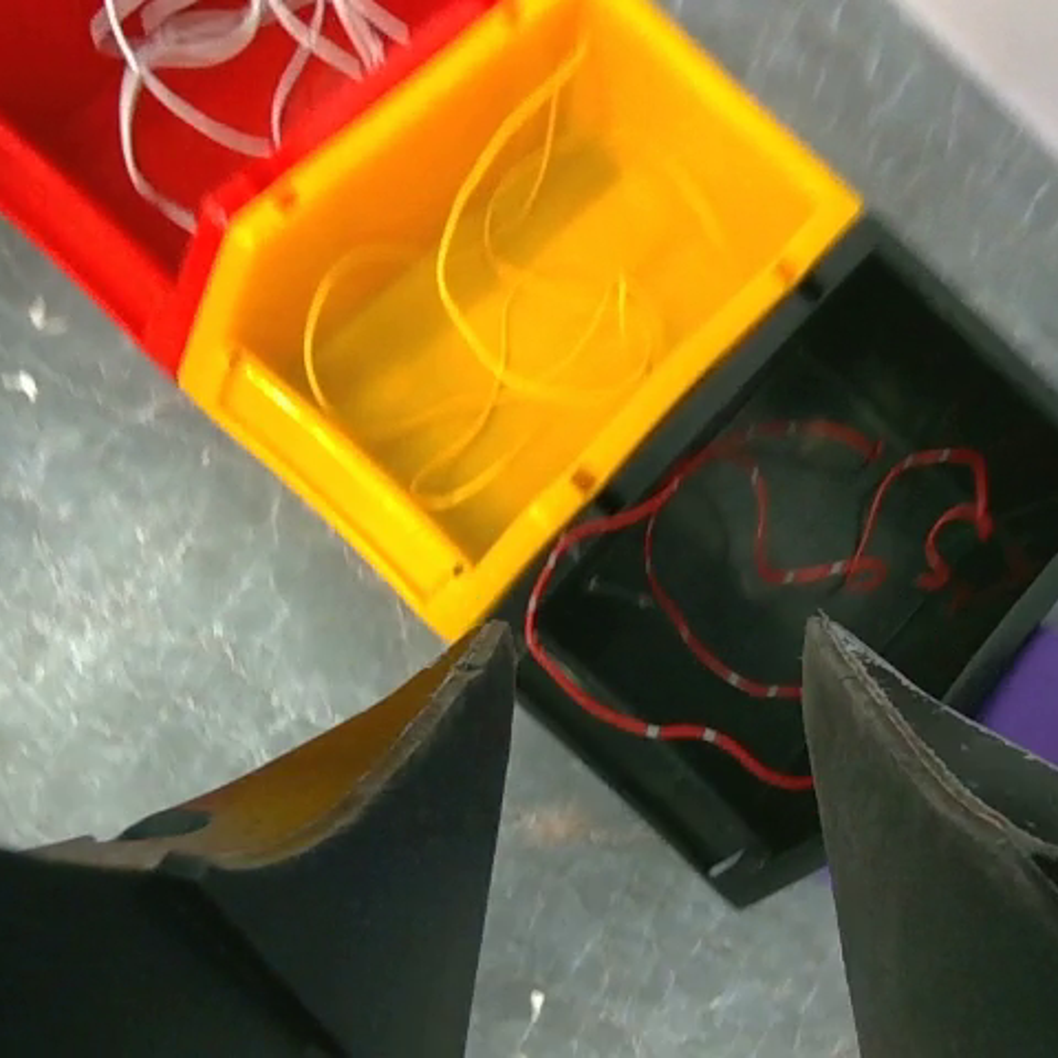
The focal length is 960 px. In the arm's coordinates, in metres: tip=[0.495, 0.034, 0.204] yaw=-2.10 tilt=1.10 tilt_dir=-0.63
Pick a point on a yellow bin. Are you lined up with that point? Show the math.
Yellow bin: at (510, 263)
Going straight down, the gripper lands at: (574, 685)
Offset right in the image ≈ -0.022 m
Offset up in the image ≈ 0.154 m
Image right, in the arm's axes = (cos(yaw), sin(yaw)) = (cos(-2.10), sin(-2.10)) = (-0.505, -0.863)
Image up, in the arm's axes = (-sin(yaw), cos(yaw)) = (0.863, -0.505)
Move = offset right × image right + offset up × image up = -0.022 × (-0.505, -0.863) + 0.154 × (0.863, -0.505) = (0.144, -0.059) m
Goal = tip + move = (0.495, 0.034) + (0.144, -0.059) = (0.639, -0.025) m
Length of the move = √(0.144² + (-0.059)²) = 0.156 m
Lined up (within 0.02 m)? 0.156 ≥ 0.02, so no
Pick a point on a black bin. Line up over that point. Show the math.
Black bin: at (867, 358)
Going straight down, the gripper lands at: (574, 685)
Offset right in the image ≈ 0.103 m
Offset up in the image ≈ 0.115 m
Image right, in the arm's axes = (cos(yaw), sin(yaw)) = (cos(-2.10), sin(-2.10)) = (-0.505, -0.863)
Image up, in the arm's axes = (-sin(yaw), cos(yaw)) = (0.863, -0.505)
Move = offset right × image right + offset up × image up = 0.103 × (-0.505, -0.863) + 0.115 × (0.863, -0.505) = (0.047, -0.147) m
Goal = tip + move = (0.495, 0.034) + (0.047, -0.147) = (0.542, -0.113) m
Length of the move = √(0.047² + (-0.147)²) = 0.154 m
Lined up to begin with (within 0.02 m)? 0.154 ≥ 0.02, so no
